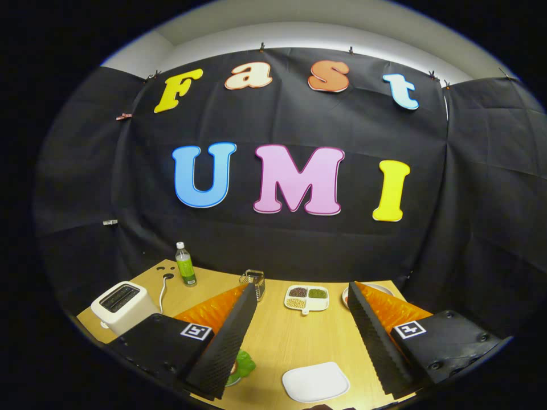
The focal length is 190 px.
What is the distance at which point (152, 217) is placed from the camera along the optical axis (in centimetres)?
87.2

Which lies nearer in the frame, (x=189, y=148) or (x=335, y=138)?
(x=335, y=138)

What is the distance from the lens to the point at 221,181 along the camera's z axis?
0.795 metres

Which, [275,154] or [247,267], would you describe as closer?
[275,154]

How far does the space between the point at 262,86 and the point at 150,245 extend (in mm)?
1122

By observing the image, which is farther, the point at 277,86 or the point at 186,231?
the point at 186,231

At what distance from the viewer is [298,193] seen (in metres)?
0.759

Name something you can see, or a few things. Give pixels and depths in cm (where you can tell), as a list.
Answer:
- leafy greens [244, 364]
- toaster [121, 306]
- white plate [315, 382]
- green bottle [185, 263]: 64.7 cm
- small wire basket [259, 287]

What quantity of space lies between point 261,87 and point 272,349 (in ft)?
3.693

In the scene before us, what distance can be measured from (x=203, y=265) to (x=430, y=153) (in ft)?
4.360

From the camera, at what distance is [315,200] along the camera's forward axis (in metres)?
0.755

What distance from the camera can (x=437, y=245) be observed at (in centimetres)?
67.4

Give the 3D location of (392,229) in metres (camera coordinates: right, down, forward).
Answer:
(0.549, 0.127, 0.733)

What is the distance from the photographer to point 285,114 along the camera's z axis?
0.721 m

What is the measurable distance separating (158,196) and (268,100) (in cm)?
75.1

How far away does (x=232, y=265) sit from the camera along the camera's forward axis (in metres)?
0.845

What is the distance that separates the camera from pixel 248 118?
74.3 centimetres

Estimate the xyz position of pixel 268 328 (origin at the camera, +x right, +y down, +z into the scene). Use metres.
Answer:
(-0.033, 0.417, 0.442)
